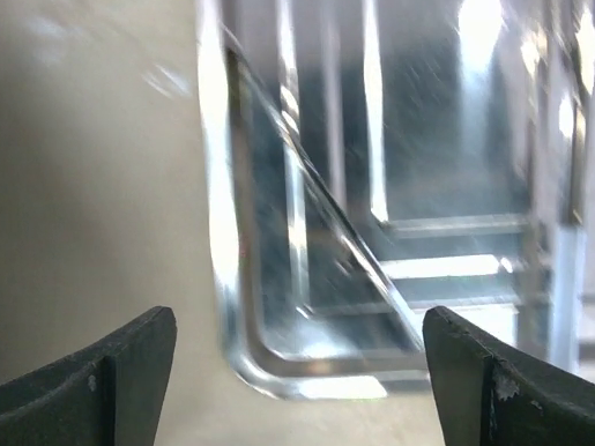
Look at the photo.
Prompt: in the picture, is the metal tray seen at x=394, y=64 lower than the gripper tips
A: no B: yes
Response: A: no

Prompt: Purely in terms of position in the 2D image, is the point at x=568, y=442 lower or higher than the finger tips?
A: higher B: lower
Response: B: lower

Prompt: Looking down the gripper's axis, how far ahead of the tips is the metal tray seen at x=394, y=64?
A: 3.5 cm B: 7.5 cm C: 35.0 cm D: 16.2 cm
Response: D: 16.2 cm

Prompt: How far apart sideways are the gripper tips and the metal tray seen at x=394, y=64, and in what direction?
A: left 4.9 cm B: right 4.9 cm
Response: B: right 4.9 cm

